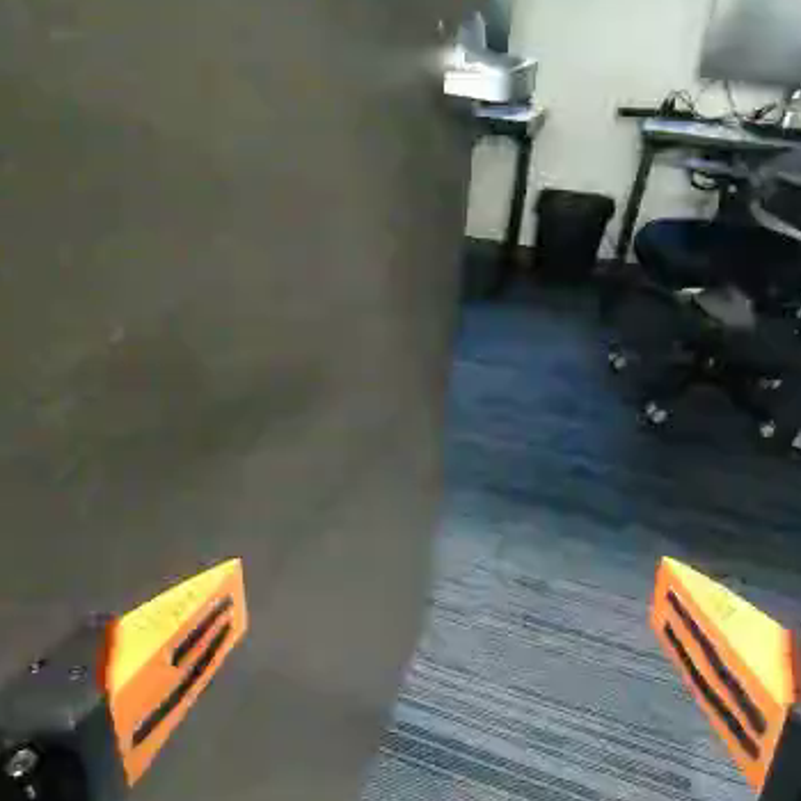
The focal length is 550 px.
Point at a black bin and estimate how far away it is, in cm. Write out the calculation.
Position in the image: (573, 234)
Opposite edges: (536, 235), (600, 241)
Size in pixels = sqrt((600 - 536)^2 + (241 - 235)^2) = 64 px
Physical size ≈ 31.2 cm
Depth = focal length * physical size / size in pixels = 550 * 31.2 / 64 = 268.1 cm
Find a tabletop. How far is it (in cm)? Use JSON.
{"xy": [715, 138], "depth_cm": 206.5}
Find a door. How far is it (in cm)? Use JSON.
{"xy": [72, 291], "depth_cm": 18.9}
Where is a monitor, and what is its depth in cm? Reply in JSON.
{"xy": [772, 28], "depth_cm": 211.4}
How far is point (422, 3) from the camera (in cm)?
40.8
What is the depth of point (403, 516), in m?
0.741
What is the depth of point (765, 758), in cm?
12.0
